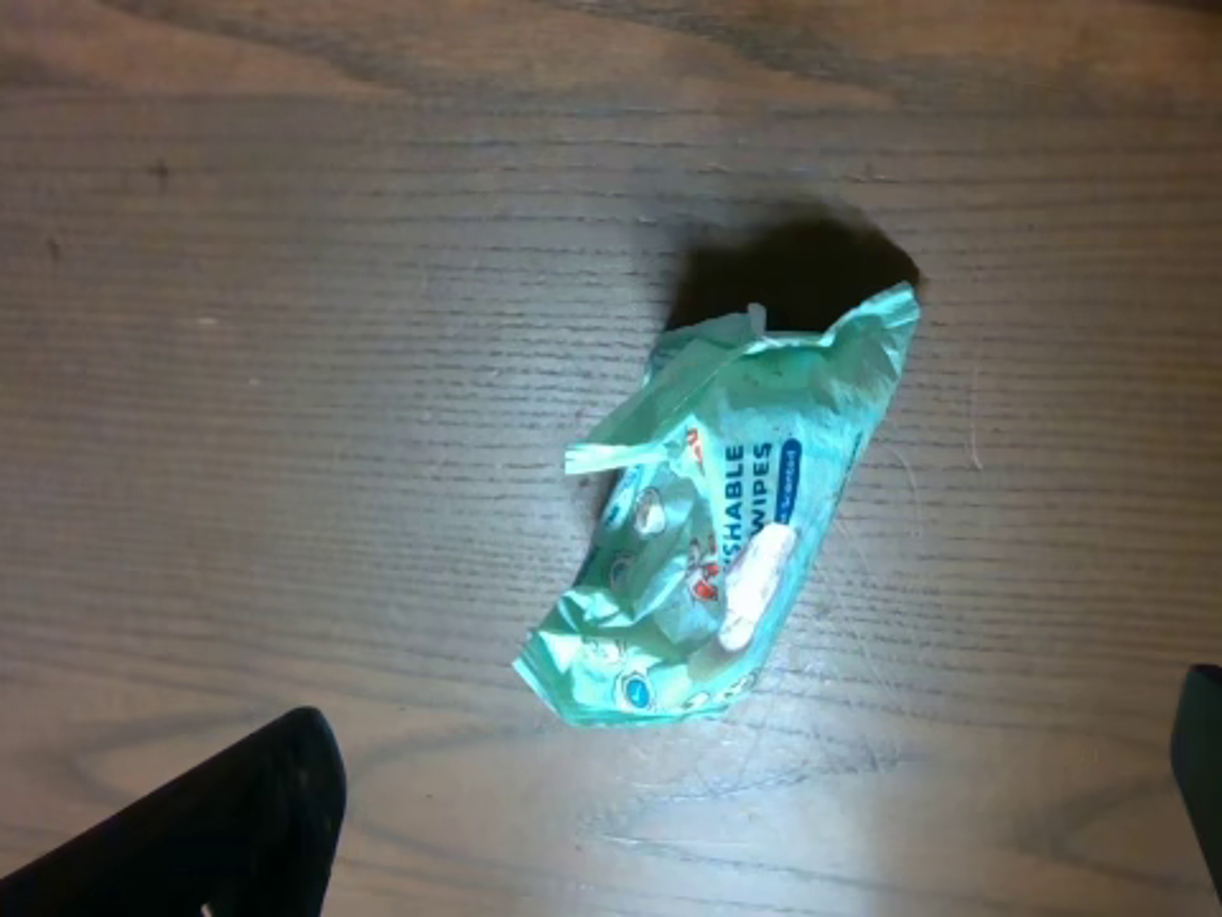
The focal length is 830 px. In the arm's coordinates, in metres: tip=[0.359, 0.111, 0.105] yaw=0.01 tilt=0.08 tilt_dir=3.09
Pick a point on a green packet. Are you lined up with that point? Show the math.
Green packet: at (734, 436)
Spot straight below the gripper: (761, 487)
Offset right in the picture: about -0.005 m
Offset up in the picture: about 0.010 m
Picture right, in the arm's axes = (cos(yaw), sin(yaw)) = (cos(0.01), sin(0.01)) = (1.000, 0.010)
Picture up, in the arm's axes = (-sin(yaw), cos(yaw)) = (-0.010, 1.000)
Move = offset right * picture right + offset up * picture up = -0.005 * (1.000, 0.010) + 0.010 * (-0.010, 1.000) = (-0.005, 0.010) m
Goal = tip + move = (0.359, 0.111) + (-0.005, 0.010) = (0.354, 0.121) m
Distance to move = sqrt((-0.005)^2 + 0.010^2) = 0.011 m
Lined up (within 0.02 m)? 0.011 < 0.02, so yes
